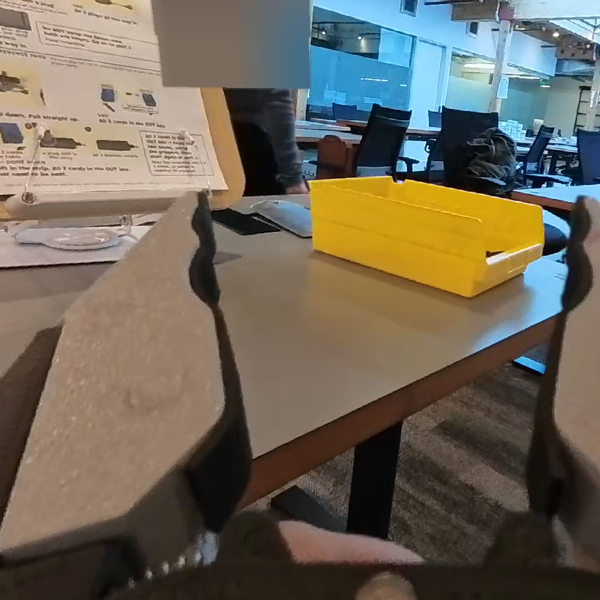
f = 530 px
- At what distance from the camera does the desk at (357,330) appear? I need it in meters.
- ~0.530 meters
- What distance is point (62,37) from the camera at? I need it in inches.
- ~25.1 inches
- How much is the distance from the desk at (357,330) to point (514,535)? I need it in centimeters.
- ~47.2 centimeters
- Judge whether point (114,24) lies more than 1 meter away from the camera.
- No
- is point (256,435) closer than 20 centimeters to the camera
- No
